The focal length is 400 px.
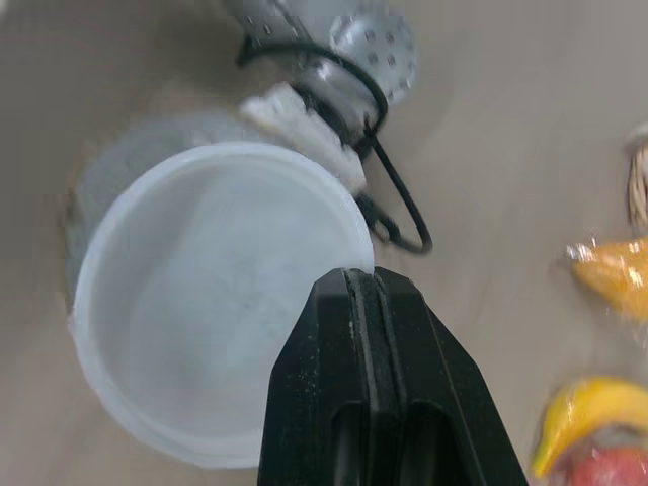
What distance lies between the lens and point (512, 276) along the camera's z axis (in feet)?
1.02

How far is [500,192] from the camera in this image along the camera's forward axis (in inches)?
12.47

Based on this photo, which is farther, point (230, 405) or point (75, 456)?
point (75, 456)

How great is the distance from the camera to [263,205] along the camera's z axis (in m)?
0.10

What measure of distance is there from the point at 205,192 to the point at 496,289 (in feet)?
0.87

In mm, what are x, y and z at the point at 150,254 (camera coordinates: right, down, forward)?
(-45, 2, 101)

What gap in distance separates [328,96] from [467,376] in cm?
17.3

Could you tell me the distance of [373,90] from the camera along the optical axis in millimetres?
202

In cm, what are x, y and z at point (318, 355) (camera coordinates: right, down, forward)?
(-0.1, 1.8, 6.3)

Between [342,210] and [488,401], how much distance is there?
56 mm

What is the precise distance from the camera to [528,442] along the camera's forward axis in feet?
0.98

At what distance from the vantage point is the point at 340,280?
0.09 m

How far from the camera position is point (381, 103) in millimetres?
206

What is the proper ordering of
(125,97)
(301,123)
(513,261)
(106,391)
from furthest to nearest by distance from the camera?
(513,261), (125,97), (301,123), (106,391)

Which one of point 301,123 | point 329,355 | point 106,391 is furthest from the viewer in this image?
point 301,123

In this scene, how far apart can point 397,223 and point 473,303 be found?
87mm

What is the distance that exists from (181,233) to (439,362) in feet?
0.24

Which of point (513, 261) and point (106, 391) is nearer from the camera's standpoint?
point (106, 391)

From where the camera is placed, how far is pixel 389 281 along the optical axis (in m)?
0.08

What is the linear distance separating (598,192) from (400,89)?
26.4cm

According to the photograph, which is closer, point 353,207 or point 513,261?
point 353,207

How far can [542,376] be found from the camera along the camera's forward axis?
1.024ft

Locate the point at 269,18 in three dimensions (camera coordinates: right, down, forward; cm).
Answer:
(-3.0, -11.9, 20.5)
